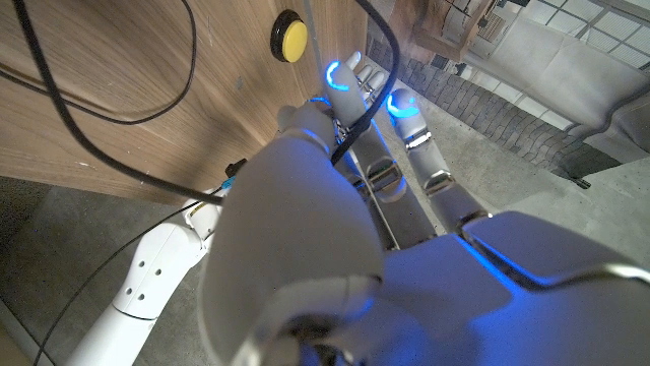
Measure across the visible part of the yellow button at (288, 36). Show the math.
True span ≈ 7.7 cm
Edges: (270, 36), (307, 36)
Apparent span = 307 - 270 = 37 px
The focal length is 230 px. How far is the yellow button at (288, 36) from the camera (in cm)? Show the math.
Distance from the camera = focal length · true span / apparent span = 230 · 7.7 / 37 = 47.9 cm
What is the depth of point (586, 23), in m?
0.447
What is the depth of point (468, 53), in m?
0.639
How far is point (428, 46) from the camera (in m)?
0.697
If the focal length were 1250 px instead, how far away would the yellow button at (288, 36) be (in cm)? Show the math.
Distance from the camera = focal length · true span / apparent span = 1250 · 7.7 / 37 = 260.1 cm
